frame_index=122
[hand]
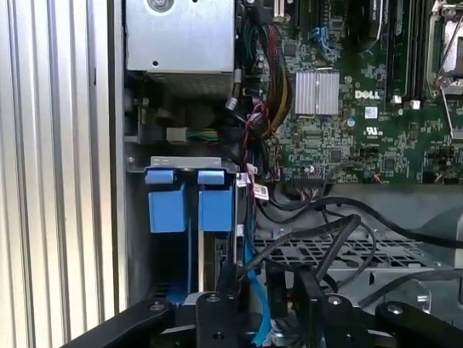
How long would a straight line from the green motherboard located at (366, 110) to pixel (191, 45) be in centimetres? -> About 22.0 cm.
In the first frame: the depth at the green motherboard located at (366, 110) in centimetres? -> Its depth is about 34.3 cm.
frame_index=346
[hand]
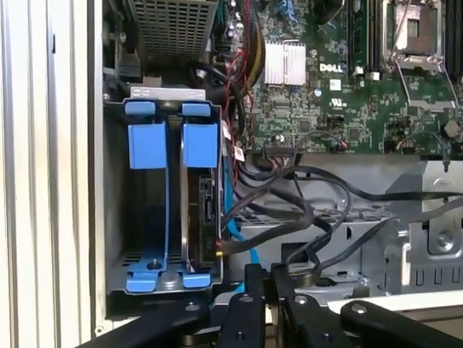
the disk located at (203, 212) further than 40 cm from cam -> Nope.
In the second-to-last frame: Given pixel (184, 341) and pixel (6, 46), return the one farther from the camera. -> Pixel (6, 46) lies farther out.
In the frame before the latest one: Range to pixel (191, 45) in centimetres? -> Looks like 19.4 cm.
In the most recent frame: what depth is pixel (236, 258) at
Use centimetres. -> About 26.4 cm from the camera.
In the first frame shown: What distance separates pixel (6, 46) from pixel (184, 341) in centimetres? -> Best guess: 36.9 cm.
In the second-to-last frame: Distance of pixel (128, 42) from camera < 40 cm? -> Yep.
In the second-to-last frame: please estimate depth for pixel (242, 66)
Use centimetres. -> That's 32.7 cm.
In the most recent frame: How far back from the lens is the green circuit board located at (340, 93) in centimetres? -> The depth is 36.4 cm.
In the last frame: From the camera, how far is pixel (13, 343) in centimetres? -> The depth is 32.4 cm.
